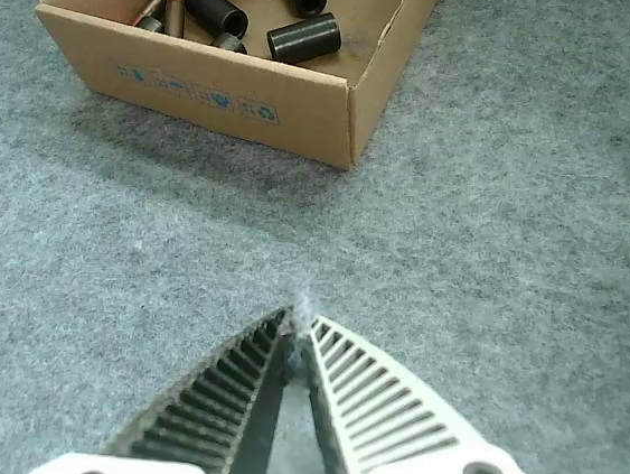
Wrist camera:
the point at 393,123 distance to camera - 0.244 m.
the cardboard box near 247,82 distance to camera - 0.207 m.
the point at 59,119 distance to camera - 0.259 m.
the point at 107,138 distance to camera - 0.251 m.
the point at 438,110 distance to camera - 0.246 m.
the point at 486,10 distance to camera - 0.280 m.
